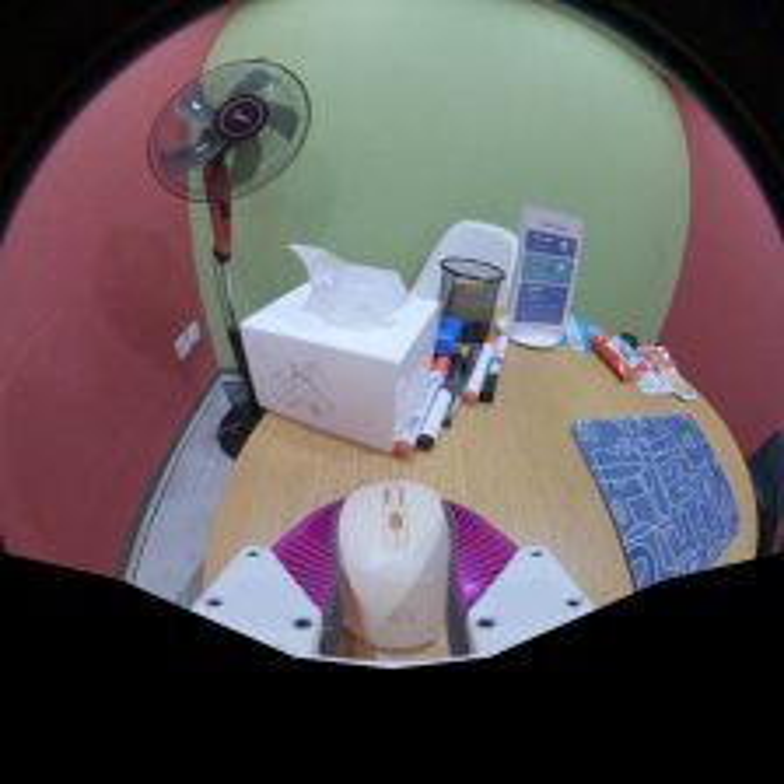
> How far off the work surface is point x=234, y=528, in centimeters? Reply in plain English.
Its height is 0.0 centimeters.
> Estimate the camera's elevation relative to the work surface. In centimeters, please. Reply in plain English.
It's 20.3 centimeters up.
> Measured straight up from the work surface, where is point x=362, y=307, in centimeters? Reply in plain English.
It's 11.1 centimeters up.
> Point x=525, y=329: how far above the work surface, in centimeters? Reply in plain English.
It's 2.4 centimeters up.
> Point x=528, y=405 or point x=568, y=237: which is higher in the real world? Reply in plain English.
Point x=568, y=237 is higher.
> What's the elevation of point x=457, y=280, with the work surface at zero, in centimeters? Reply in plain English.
Its height is 8.8 centimeters.
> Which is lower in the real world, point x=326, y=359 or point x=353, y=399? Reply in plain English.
Point x=353, y=399 is lower.
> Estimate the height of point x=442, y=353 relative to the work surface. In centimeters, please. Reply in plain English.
It's 2.0 centimeters up.
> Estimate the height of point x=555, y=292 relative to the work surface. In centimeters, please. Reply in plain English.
Its height is 8.6 centimeters.
